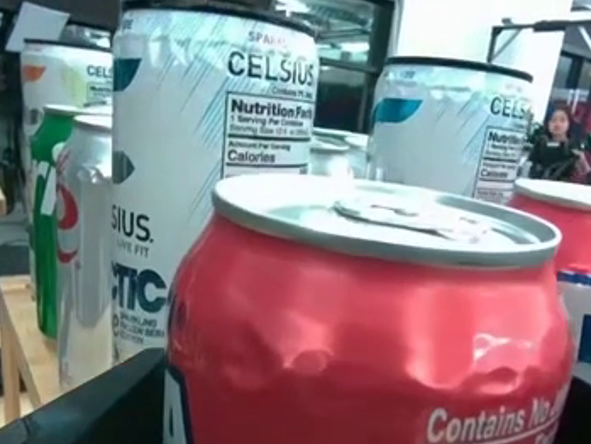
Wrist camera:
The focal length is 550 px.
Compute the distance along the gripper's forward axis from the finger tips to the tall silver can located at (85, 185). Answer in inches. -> 4.0
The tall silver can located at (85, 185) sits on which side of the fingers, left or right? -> left
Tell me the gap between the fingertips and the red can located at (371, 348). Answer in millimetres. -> 48
